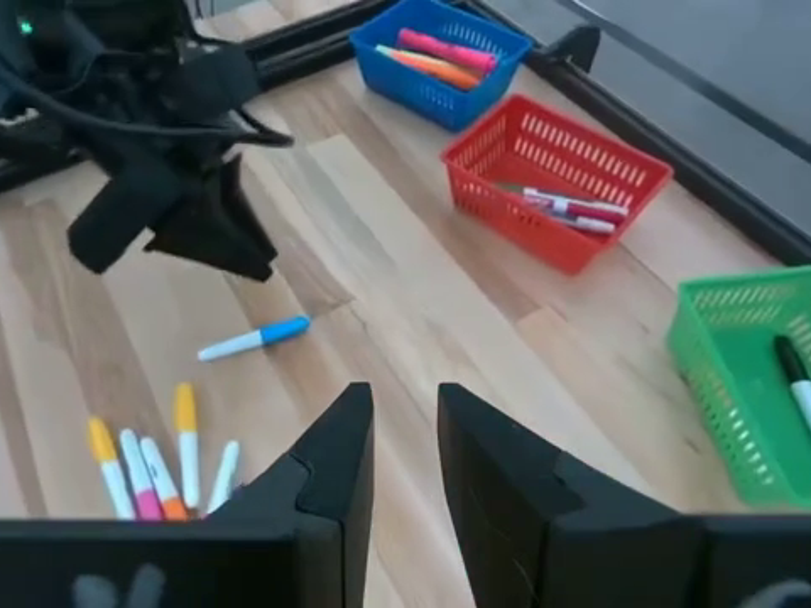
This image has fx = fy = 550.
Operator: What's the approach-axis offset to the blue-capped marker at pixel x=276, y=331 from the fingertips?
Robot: ~29.0 cm.
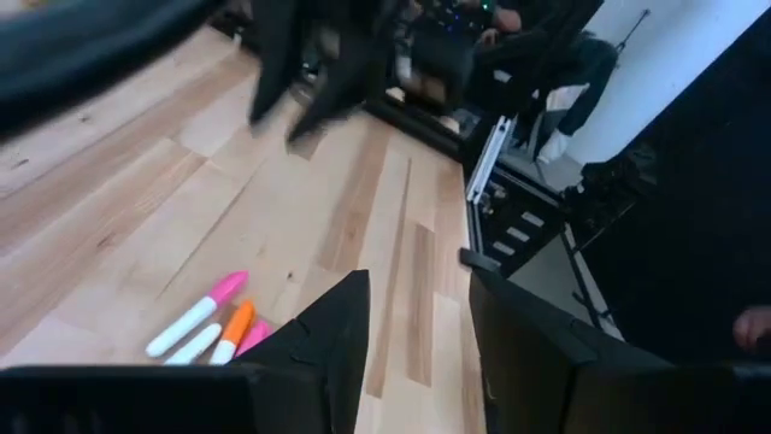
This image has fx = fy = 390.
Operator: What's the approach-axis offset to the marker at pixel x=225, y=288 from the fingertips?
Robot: ~15.5 cm.
